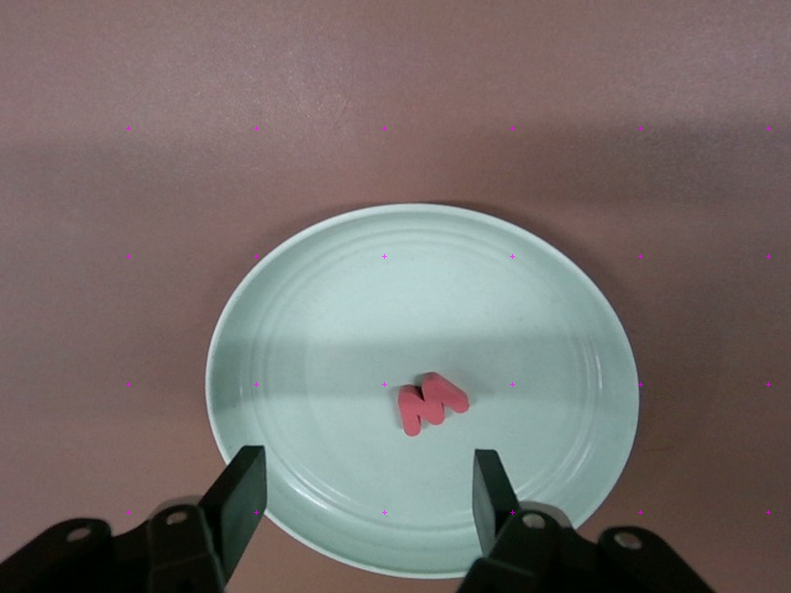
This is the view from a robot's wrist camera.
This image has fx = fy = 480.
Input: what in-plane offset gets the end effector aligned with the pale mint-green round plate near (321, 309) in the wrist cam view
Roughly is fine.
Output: 3 centimetres left and 5 centimetres up.
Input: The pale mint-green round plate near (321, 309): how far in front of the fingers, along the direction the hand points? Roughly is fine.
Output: 7 centimetres.
